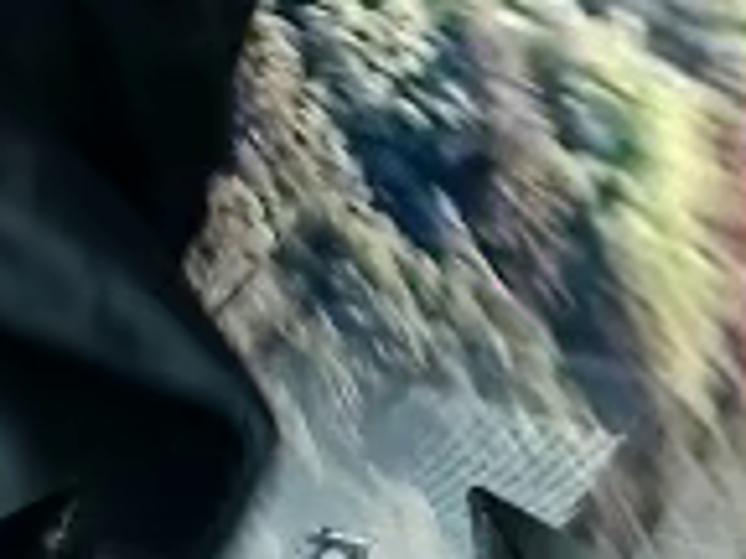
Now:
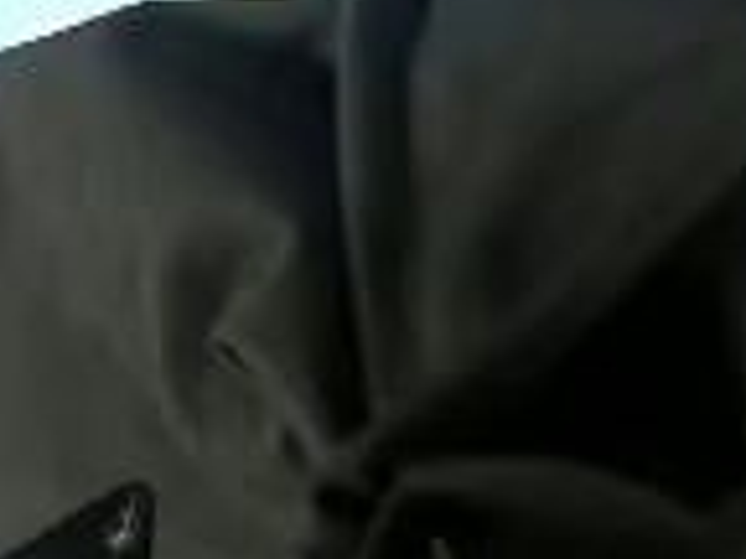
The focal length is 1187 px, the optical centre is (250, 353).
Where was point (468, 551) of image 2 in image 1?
on the gripper
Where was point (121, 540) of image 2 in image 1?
on the gripper
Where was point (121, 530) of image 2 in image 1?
on the gripper
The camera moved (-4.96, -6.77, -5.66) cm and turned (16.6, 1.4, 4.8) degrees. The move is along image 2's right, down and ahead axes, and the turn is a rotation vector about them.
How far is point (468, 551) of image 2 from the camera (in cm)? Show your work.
Match in image 1: it moves with the camera, so can't triangulate
Depth by eye ≈ 14.0 cm
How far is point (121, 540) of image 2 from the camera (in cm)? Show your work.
Match in image 1: it moves with the camera, so can't triangulate
Depth by eye ≈ 14.3 cm
